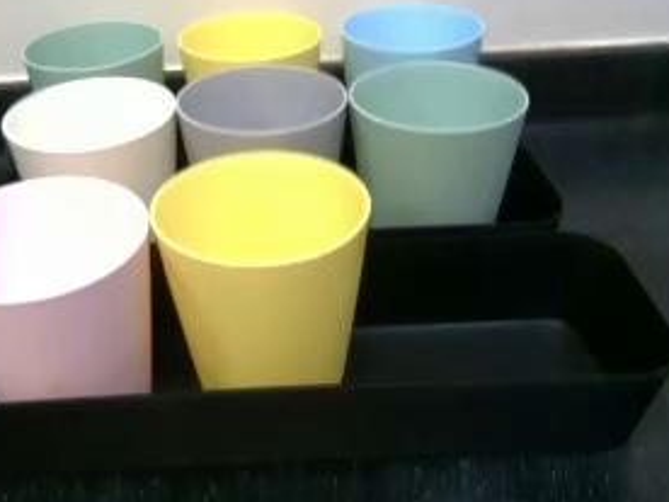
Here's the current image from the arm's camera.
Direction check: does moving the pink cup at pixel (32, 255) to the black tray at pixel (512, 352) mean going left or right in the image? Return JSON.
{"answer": "right"}
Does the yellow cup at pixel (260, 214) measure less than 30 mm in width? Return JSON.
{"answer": false}
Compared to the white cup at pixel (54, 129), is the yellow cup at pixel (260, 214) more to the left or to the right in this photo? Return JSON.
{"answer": "right"}
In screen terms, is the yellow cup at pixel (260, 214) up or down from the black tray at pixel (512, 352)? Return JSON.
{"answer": "up"}
